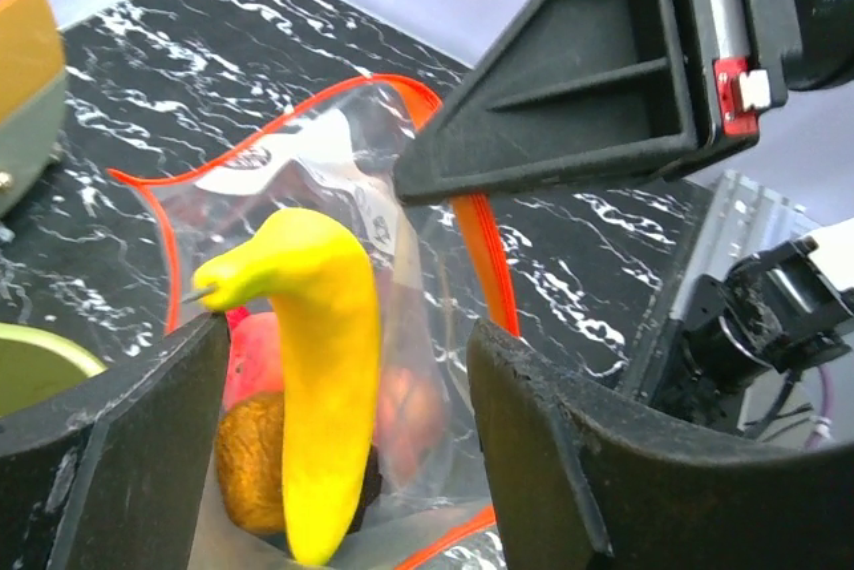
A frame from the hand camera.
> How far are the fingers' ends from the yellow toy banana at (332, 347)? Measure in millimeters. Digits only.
13
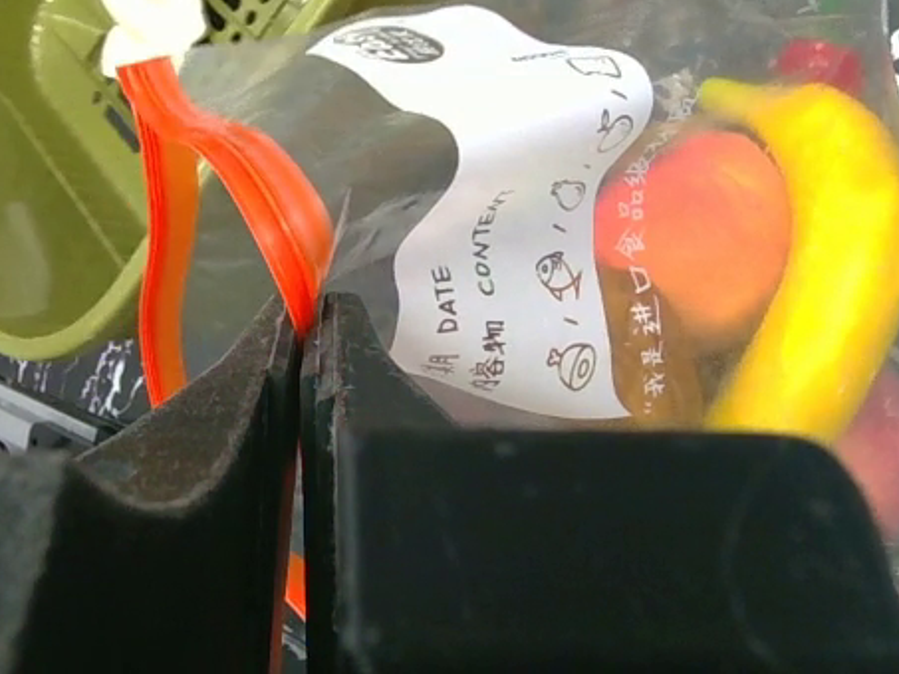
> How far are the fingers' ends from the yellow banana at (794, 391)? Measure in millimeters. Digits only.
170
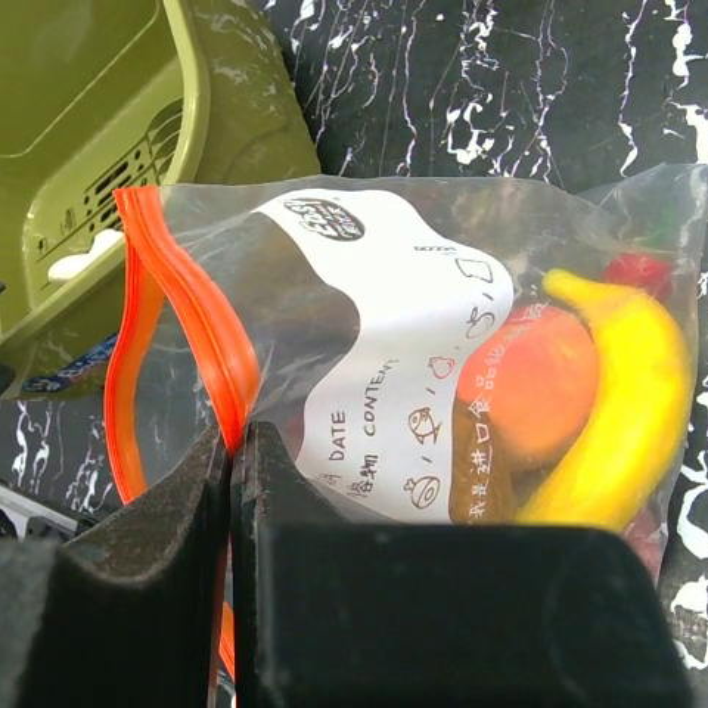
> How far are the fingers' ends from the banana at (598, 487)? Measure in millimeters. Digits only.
173
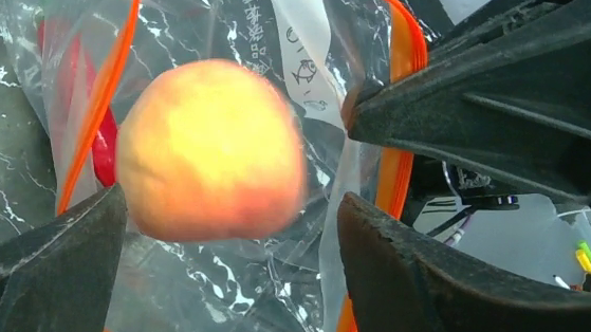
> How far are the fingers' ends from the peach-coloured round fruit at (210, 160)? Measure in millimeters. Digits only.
15
